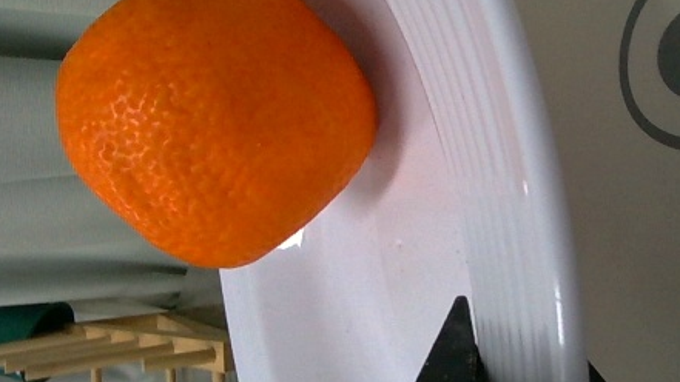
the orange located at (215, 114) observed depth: 12.3 cm
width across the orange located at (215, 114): 6.3 cm
